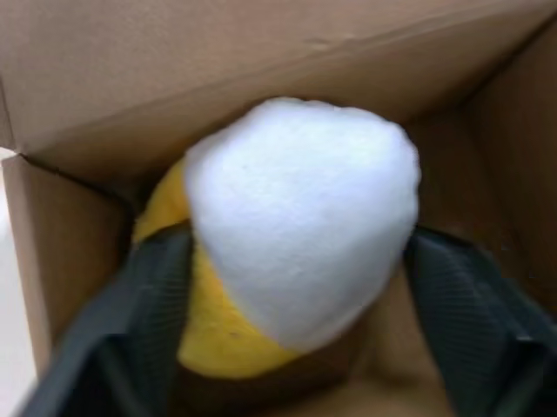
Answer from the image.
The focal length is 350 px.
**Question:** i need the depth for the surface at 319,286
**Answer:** 3.1 in

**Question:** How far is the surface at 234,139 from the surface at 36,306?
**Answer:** 2.2 in

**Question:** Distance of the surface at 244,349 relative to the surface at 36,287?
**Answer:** 1.9 in

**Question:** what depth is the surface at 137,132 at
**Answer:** 3.2 in

